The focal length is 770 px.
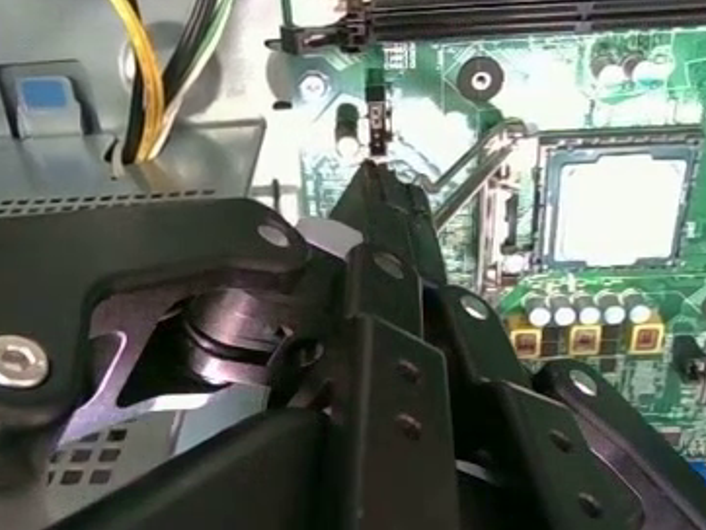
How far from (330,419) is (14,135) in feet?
0.577

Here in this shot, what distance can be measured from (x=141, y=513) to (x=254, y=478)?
0.042ft

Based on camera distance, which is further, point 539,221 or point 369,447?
point 539,221

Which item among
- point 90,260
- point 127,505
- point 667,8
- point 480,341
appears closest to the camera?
point 127,505

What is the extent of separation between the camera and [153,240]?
97 millimetres

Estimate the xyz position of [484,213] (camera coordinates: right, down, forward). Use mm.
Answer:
(37, -15, 221)

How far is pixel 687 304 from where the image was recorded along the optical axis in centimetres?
23.8

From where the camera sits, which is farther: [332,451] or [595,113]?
[595,113]

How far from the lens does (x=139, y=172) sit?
0.650 ft

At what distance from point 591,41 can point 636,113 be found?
0.079 feet

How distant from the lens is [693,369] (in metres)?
0.244

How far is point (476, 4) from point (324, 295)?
0.349ft

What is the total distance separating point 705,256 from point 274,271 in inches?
6.61

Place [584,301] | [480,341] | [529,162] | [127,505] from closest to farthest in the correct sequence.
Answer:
[127,505] < [480,341] < [529,162] < [584,301]

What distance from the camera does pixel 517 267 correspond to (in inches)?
9.03

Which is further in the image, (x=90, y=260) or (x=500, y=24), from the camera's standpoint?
(x=500, y=24)

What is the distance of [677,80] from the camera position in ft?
0.661

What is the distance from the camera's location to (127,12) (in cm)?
15.7

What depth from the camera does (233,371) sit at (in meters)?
0.113

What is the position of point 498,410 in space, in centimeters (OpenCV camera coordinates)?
(1.9, 1.9, 10.0)

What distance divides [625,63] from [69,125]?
154mm

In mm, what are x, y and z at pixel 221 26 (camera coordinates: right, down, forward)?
(-32, -59, 189)

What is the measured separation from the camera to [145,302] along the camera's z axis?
0.094m
